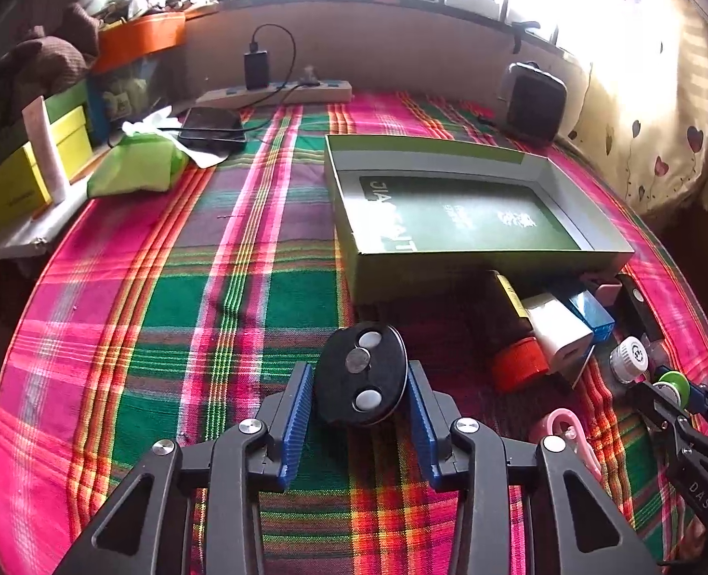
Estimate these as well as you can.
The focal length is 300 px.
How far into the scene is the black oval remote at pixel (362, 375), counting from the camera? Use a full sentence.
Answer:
The z-distance from the camera to the black oval remote at pixel (362, 375) is 4.5 inches.
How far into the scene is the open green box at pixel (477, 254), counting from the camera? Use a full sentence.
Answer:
The z-distance from the camera to the open green box at pixel (477, 254) is 5.3 inches.
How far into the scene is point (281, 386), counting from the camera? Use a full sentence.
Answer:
The z-distance from the camera to point (281, 386) is 4.8 inches.
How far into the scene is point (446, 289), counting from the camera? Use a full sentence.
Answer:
The z-distance from the camera to point (446, 289) is 6.0 inches.
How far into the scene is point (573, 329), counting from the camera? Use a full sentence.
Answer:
The z-distance from the camera to point (573, 329) is 4.6 inches.
